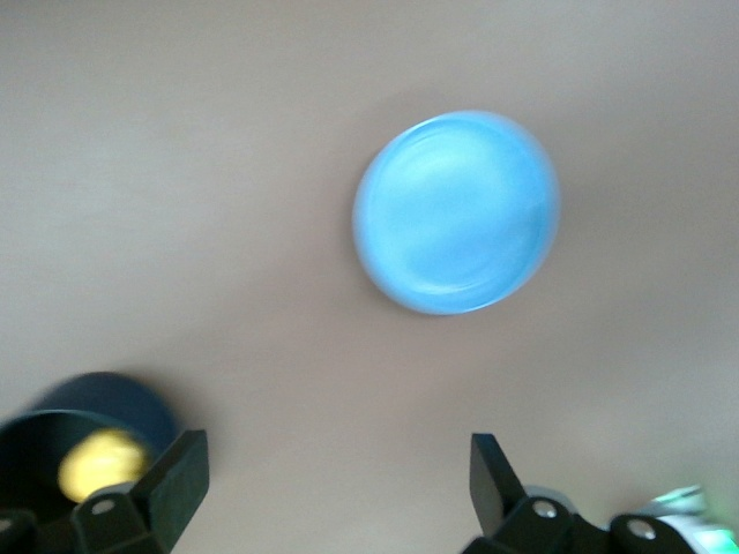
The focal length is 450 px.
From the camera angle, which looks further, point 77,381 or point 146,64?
point 77,381

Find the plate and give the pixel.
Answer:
(456,210)

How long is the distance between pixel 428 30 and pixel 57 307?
46.2 centimetres

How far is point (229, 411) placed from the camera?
495 millimetres

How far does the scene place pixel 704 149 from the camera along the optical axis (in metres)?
0.484

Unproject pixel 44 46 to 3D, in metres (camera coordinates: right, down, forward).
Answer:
(-0.294, -0.208, 0.397)

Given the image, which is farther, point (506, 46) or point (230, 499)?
point (230, 499)

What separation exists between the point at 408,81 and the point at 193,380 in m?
0.384

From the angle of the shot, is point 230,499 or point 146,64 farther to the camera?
point 230,499

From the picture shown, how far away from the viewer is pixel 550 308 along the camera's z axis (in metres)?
0.508

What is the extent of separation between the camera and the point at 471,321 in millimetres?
501

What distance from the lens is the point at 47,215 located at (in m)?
0.429

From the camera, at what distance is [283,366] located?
490mm

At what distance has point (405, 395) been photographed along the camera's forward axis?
1.685ft

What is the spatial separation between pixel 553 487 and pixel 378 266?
37.8 cm

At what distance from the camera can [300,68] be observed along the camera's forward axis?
1.390 feet

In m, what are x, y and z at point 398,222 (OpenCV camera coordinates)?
(0.027, -0.058, 0.455)

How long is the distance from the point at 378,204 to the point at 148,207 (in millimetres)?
226

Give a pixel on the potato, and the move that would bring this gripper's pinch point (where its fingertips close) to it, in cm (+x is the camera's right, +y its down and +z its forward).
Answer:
(102,463), offset (-24.9, 11.8, 26.1)

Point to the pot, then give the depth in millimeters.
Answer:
[128, 398], 443 millimeters
